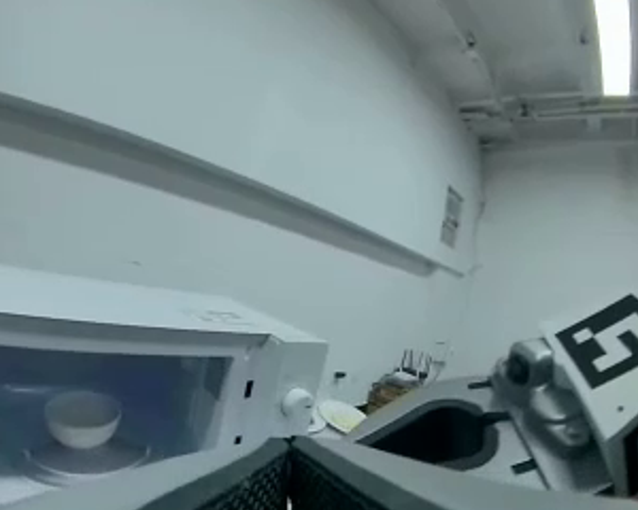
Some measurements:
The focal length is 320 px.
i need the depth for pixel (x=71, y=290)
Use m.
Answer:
0.34
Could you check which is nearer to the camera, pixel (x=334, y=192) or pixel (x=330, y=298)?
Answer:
pixel (x=334, y=192)
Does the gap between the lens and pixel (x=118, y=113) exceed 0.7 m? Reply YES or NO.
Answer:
YES.
